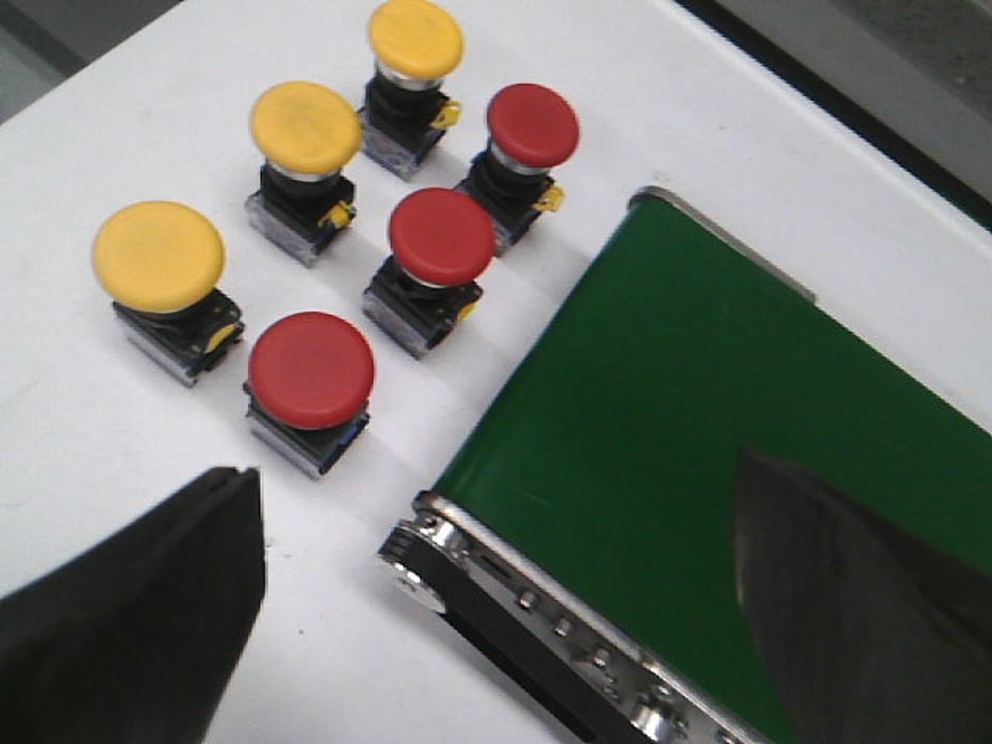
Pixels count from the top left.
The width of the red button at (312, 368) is 37 mm.
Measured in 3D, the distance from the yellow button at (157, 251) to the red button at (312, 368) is 60 mm.
